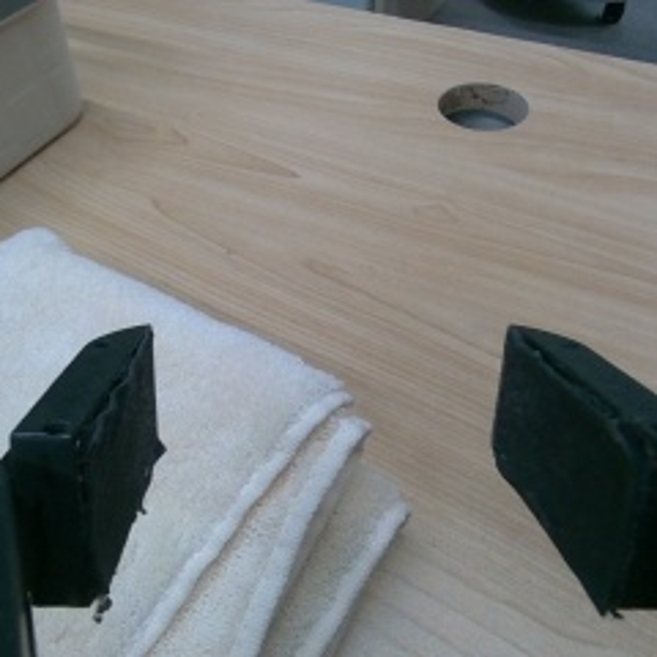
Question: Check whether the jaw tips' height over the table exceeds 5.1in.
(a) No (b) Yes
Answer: a

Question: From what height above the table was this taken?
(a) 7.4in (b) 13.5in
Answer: a

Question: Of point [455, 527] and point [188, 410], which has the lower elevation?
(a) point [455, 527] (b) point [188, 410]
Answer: a

